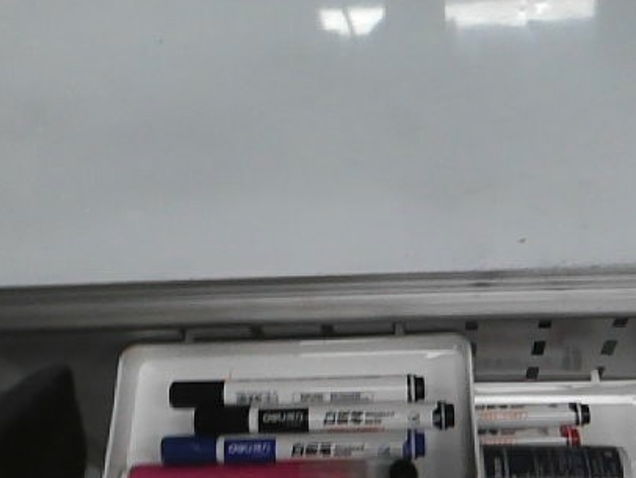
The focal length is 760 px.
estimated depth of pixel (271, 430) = 42.8cm
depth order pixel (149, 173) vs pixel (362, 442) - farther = pixel (362, 442)
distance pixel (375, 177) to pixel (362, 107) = 2.6cm
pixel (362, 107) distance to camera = 26.8cm
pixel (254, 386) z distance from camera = 43.9cm
